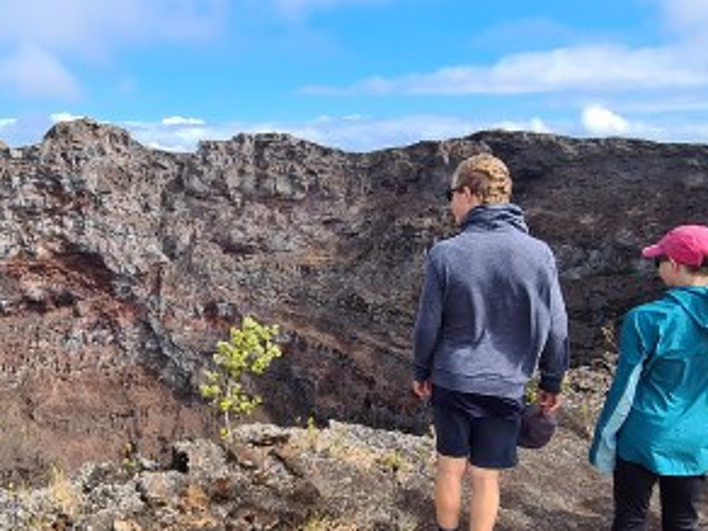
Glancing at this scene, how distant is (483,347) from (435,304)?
33 centimetres

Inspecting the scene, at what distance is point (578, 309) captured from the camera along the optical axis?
798 inches

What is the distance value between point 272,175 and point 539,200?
27.5 feet

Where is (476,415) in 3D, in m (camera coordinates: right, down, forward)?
(0.62, 0.79, 3.97)

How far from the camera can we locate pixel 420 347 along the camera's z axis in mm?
3936

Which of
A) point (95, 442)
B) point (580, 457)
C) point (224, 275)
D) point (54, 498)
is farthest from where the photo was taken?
point (224, 275)

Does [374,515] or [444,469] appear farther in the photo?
[374,515]

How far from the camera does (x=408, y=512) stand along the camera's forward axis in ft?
17.6

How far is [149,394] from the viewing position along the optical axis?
2023 cm

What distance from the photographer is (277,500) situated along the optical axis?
5101 millimetres

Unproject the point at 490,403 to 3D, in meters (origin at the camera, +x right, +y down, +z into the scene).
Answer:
(0.69, 0.73, 3.97)

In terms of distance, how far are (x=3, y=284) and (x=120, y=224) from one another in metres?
4.01

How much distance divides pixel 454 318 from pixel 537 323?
0.40 meters

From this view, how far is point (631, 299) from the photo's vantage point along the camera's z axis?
64.3 ft

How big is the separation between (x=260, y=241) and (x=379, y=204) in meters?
3.99

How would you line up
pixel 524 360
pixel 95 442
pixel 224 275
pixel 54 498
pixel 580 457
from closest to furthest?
pixel 524 360
pixel 54 498
pixel 580 457
pixel 95 442
pixel 224 275

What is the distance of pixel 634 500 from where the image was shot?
12.8 ft

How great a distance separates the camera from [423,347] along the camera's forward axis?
3.96 metres

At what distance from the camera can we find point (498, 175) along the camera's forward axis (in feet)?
13.1

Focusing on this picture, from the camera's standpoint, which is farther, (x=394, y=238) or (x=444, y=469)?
(x=394, y=238)

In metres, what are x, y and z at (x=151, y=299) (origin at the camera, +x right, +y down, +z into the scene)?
(-6.19, 1.03, 21.75)

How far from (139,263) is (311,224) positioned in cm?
578
